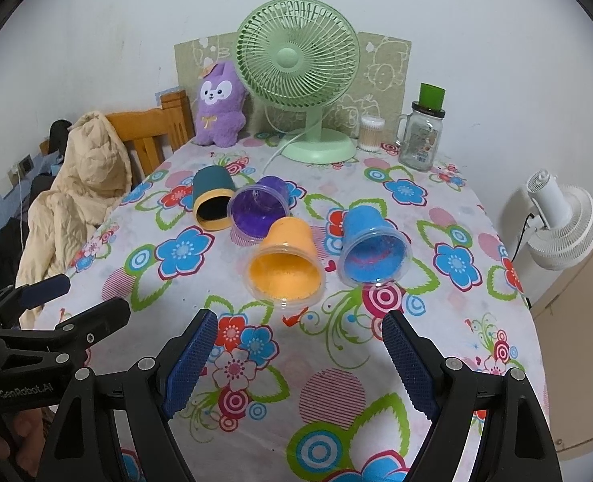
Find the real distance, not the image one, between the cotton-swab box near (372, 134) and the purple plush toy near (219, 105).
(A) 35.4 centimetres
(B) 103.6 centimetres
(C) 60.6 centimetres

A

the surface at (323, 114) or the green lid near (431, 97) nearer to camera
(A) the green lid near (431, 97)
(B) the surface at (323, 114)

A

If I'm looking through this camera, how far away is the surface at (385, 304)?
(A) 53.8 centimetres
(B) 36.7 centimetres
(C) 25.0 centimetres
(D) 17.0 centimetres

C

